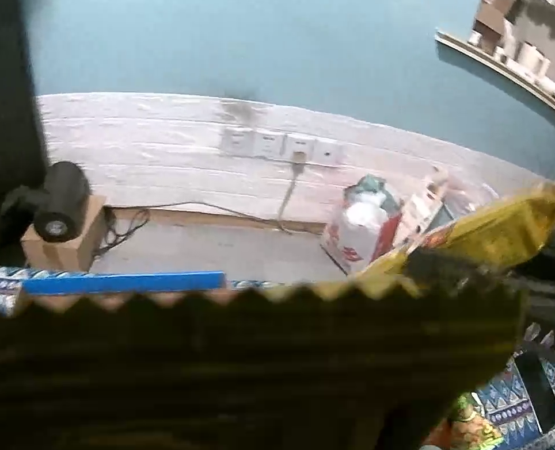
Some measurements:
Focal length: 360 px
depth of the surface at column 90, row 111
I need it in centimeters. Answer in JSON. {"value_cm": 79}
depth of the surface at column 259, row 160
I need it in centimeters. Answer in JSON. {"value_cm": 97}
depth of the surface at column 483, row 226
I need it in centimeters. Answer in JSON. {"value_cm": 17}
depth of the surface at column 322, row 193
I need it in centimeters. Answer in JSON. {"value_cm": 107}
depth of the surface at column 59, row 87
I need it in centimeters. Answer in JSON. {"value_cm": 72}
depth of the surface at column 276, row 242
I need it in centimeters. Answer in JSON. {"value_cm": 109}
